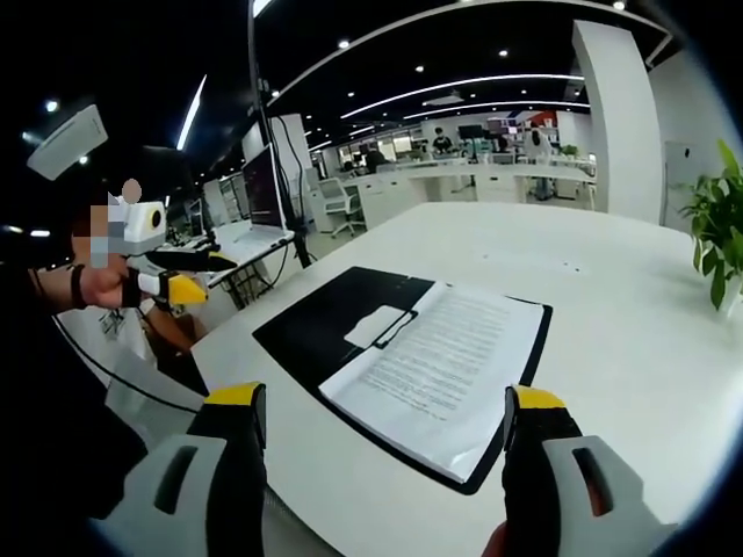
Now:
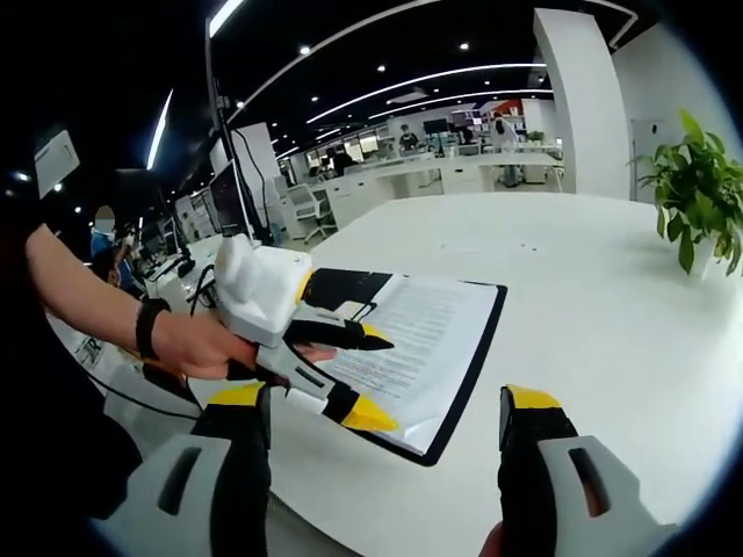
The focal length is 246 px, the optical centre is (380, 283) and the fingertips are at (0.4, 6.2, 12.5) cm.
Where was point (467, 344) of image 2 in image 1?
[514, 365]
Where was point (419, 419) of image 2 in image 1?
[466, 446]
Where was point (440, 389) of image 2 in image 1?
[487, 414]
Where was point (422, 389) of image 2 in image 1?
[470, 413]
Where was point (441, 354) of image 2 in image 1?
[489, 375]
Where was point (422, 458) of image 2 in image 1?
[461, 487]
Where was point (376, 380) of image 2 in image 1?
[419, 398]
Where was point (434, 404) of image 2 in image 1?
[481, 430]
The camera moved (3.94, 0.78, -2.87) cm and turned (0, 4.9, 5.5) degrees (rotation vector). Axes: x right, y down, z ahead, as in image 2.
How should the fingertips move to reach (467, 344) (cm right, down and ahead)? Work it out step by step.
Match in image 1: (514, 365)
Lens distortion: too large to triangulate
Depth by eye ≈ 30.8 cm
Right of the camera ≈ 11.6 cm
Down from the camera ≈ 8.0 cm
From the fingertips = (right, down, depth) - fingertips = (11.6, 8.0, 30.8) - (0.4, 6.2, 12.5) = (11.2, 1.8, 18.3) cm
Is that point where the fingertips would close? no
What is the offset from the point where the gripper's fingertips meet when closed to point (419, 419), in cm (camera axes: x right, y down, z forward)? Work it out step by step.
Match in image 1: (466, 446)
Lens distortion: too large to triangulate
Depth by eye ≈ 22.8 cm
Right of the camera ≈ 4.1 cm
Down from the camera ≈ 14.2 cm
From the fingertips = (right, down, depth) - fingertips = (4.1, 14.2, 22.8) - (0.4, 6.2, 12.5) = (3.7, 8.0, 10.3) cm
Is that point where the fingertips would close? no
